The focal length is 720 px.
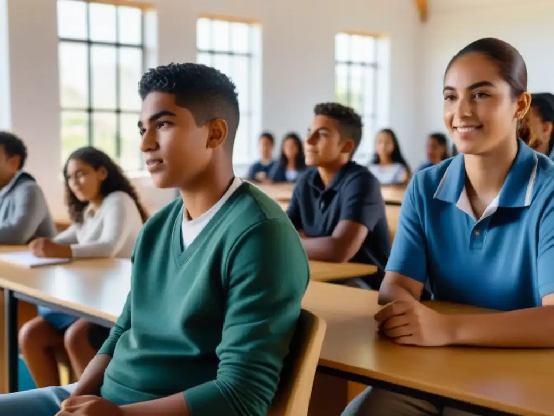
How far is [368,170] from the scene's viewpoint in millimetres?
3010

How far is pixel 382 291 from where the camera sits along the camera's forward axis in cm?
189

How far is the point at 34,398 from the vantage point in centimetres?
157

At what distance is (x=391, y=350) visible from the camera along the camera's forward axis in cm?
155

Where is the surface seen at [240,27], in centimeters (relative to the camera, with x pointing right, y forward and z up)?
(-42, 832, 208)

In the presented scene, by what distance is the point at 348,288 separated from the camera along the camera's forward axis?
2.15 meters

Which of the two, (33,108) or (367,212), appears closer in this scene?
(367,212)

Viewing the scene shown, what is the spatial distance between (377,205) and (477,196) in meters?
1.12

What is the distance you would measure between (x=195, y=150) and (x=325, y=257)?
4.82ft

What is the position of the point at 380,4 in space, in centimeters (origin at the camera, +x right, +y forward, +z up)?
(140, 972, 274)

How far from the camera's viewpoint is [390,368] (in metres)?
1.44

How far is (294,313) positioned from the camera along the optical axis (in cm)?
131

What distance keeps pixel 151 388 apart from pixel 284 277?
362 millimetres

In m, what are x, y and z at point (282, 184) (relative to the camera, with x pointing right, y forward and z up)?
(0.06, 7.77, 0.25)

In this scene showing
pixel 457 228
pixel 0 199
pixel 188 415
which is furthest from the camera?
pixel 0 199

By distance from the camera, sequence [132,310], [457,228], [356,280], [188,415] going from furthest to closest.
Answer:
1. [356,280]
2. [457,228]
3. [132,310]
4. [188,415]

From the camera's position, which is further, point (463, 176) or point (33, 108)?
point (33, 108)

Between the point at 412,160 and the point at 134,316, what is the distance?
9555mm

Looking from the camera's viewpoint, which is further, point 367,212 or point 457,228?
point 367,212

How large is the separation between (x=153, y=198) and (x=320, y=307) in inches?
223

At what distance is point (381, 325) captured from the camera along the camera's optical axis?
1.66 metres

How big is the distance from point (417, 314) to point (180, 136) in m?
0.64

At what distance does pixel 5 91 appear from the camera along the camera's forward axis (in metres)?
6.34
